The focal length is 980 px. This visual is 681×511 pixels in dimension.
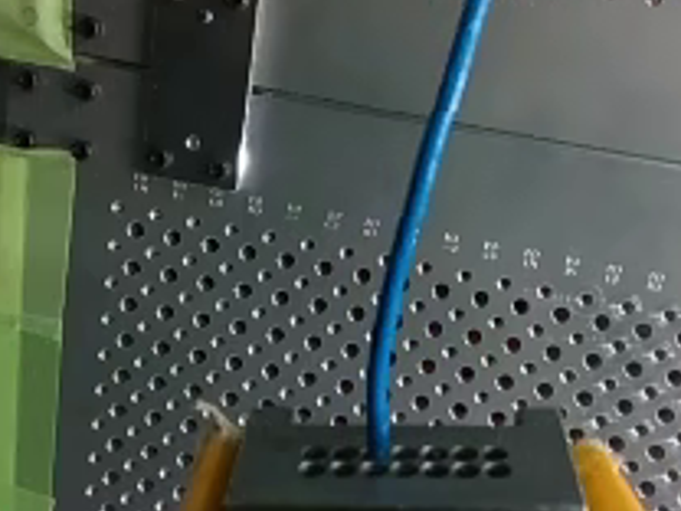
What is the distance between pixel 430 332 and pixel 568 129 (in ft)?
0.392

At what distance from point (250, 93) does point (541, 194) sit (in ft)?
0.487

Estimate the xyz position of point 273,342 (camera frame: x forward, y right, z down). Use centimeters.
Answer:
(50.9, -3.5, 4.5)

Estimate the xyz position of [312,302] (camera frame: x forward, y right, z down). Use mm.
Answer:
(503, -14, 24)

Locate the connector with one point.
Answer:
(404,483)

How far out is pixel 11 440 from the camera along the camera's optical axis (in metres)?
0.552

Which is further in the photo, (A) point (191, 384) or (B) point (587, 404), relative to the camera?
(A) point (191, 384)

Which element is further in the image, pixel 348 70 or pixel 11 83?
pixel 11 83

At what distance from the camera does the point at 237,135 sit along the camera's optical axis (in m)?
0.487

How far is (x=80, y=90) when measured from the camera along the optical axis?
0.502 metres

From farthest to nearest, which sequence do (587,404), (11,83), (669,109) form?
(11,83) > (587,404) > (669,109)

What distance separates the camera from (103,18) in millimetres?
494

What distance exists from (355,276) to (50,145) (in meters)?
0.168

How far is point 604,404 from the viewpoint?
480mm

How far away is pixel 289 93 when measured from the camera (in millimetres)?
483

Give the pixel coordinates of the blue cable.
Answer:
(433, 165)

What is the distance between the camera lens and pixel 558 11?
0.451 m

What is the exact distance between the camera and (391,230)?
48.5 cm

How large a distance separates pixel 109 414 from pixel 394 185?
0.200 m
